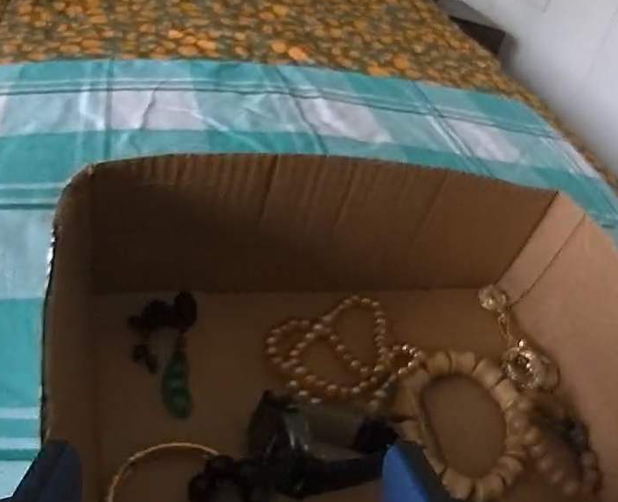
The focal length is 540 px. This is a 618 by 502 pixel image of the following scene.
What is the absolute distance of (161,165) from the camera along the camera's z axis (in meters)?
0.232

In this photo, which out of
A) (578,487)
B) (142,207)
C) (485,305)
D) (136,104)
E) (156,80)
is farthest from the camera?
(156,80)

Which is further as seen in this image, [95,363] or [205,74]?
[205,74]

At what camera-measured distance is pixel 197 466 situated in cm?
22.4

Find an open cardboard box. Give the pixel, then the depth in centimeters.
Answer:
(320, 177), 26.6 centimeters

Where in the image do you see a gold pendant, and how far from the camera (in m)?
(525, 361), 0.311 m

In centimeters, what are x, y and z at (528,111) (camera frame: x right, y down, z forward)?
(30.9, -19.8, 69.6)

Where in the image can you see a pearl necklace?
[330, 350]

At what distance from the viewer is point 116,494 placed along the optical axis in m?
0.203

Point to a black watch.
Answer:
(312, 438)

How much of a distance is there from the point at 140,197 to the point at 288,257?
94 millimetres

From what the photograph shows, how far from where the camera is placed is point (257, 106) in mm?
490

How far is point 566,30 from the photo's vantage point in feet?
7.229

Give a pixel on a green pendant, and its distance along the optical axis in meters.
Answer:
(179, 393), 0.248 meters

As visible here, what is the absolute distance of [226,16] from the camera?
1.474 m

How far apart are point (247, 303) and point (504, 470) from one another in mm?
169

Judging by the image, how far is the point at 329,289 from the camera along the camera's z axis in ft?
1.070

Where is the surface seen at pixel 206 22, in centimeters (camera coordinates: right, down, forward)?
(-26.6, -64.9, 140.8)

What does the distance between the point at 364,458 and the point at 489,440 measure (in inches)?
3.41

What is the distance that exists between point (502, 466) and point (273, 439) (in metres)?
0.127

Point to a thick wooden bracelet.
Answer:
[485, 420]

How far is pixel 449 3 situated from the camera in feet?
8.017

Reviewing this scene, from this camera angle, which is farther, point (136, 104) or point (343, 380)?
point (136, 104)
